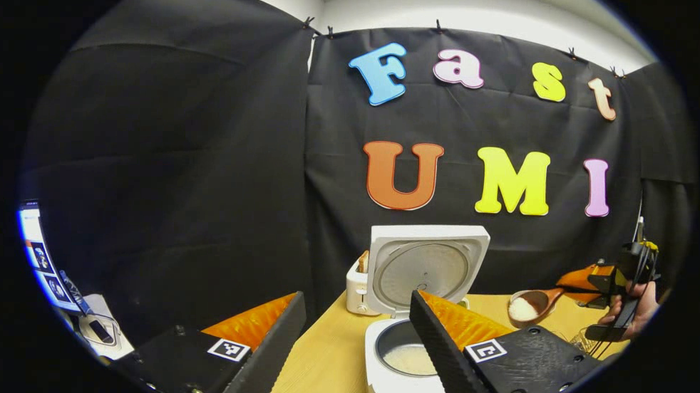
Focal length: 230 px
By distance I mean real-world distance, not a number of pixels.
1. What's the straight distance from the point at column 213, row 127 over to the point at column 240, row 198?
Approx. 290mm.
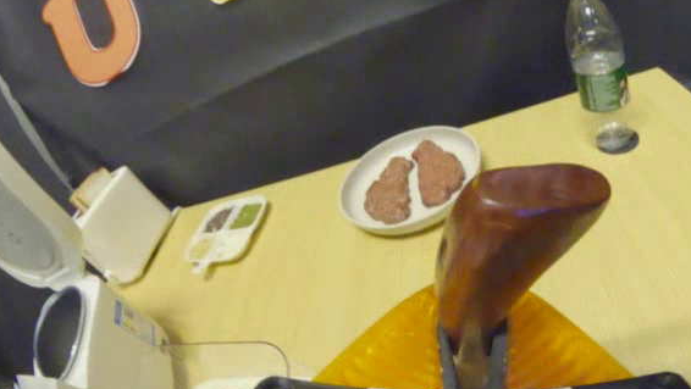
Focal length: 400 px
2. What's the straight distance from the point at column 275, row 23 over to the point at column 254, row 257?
Approx. 451mm.
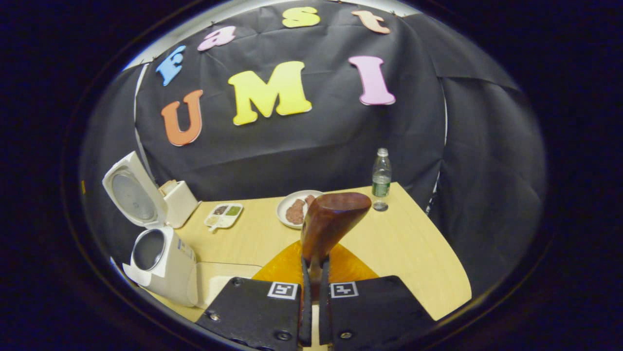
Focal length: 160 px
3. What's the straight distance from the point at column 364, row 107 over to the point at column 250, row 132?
Approx. 540mm.
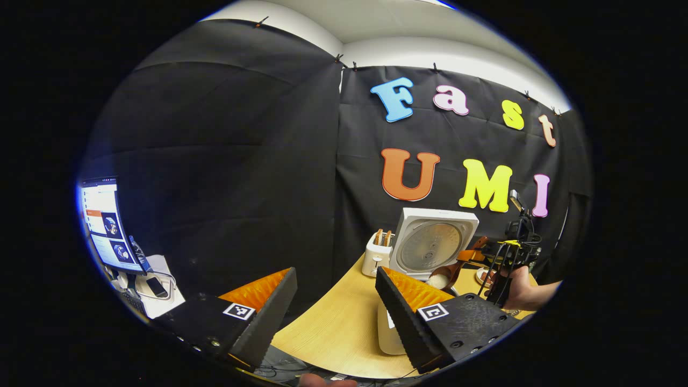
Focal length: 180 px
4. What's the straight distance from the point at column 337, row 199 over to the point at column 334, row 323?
Approx. 750mm.
